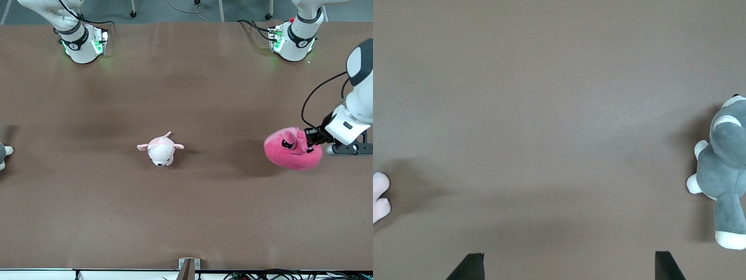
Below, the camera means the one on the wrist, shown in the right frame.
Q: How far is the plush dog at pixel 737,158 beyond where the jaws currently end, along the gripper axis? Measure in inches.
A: Approximately 12.7 inches.
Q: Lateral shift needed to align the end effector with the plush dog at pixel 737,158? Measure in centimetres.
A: Should be 26.3 centimetres to the right.
